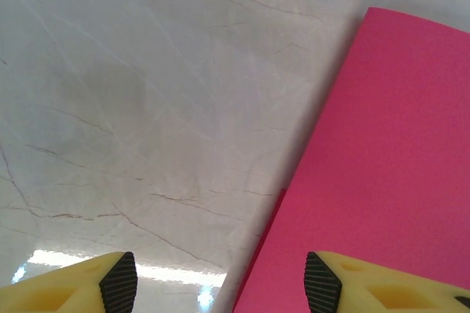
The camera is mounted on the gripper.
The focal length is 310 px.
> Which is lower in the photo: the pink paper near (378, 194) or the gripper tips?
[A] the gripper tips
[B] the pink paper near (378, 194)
[A] the gripper tips
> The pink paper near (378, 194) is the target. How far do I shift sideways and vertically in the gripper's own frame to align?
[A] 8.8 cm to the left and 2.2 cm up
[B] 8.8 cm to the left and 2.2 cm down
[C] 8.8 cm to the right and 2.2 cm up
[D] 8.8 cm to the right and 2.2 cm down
[D] 8.8 cm to the right and 2.2 cm down
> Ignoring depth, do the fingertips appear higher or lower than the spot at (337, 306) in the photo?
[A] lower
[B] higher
[B] higher
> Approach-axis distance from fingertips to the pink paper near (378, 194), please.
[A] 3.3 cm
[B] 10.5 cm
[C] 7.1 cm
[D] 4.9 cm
[C] 7.1 cm
